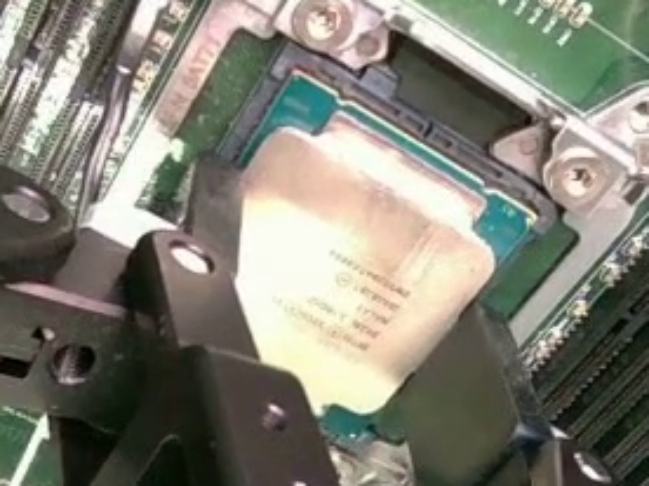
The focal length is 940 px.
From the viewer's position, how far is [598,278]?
162 millimetres

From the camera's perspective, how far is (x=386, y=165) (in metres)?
0.146

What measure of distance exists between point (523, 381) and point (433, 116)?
0.043 m

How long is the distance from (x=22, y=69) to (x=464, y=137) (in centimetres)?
6.9

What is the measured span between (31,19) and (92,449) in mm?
67

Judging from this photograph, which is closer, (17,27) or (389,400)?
(17,27)

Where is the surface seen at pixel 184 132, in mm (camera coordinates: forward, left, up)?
(148, 22, 17)

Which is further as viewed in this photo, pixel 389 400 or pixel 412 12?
pixel 389 400

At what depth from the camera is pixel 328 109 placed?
0.144m

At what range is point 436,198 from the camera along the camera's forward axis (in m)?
0.148

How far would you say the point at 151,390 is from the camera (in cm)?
9.5

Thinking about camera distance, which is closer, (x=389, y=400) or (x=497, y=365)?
(x=497, y=365)

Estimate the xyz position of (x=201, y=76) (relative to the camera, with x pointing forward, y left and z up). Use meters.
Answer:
(0.144, 0.019, 0.025)

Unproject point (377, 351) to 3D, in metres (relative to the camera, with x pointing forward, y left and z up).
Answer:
(0.158, -0.009, -0.018)

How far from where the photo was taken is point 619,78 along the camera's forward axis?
0.147m

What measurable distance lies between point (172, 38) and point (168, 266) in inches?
1.86

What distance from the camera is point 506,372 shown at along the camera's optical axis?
13.8 cm

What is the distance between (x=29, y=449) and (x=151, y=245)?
3.36 inches

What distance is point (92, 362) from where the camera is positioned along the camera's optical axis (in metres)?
0.105

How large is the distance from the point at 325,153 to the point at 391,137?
1.1 centimetres

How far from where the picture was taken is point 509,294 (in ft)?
0.536
